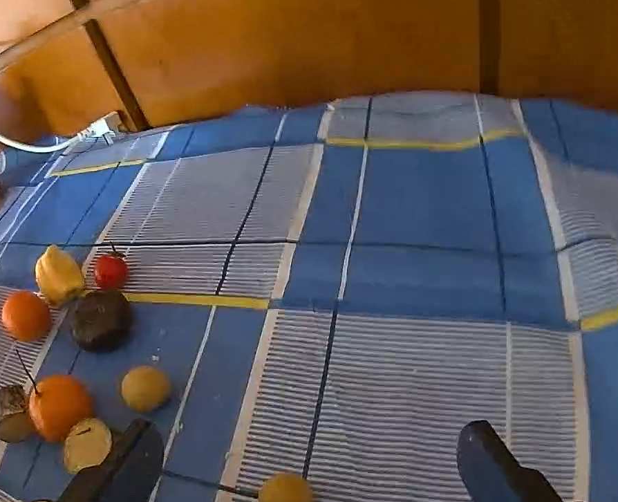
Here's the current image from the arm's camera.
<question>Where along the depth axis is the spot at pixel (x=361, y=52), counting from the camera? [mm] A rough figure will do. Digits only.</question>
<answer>367</answer>
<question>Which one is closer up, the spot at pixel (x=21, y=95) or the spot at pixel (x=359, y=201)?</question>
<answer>spot at pixel (x=359, y=201)</answer>
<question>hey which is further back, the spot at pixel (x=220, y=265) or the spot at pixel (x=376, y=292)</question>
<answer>spot at pixel (x=220, y=265)</answer>
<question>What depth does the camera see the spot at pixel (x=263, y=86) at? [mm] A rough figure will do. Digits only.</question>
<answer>411</answer>
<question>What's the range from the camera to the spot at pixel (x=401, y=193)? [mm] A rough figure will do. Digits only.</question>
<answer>287</answer>
